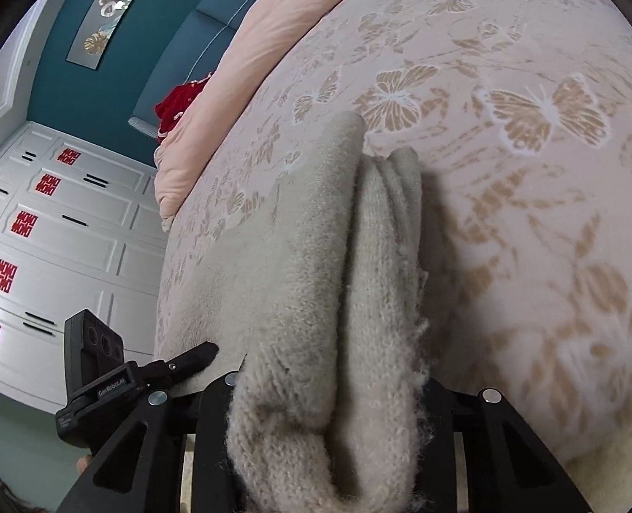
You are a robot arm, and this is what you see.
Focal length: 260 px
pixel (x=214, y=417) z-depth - 6 cm
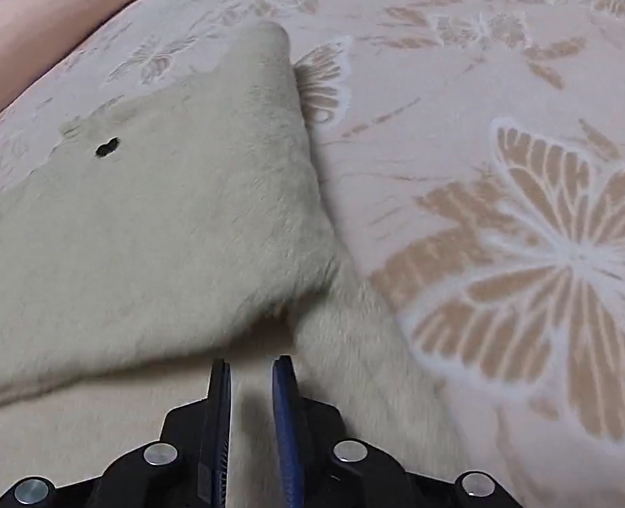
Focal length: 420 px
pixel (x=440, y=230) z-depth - 16 cm
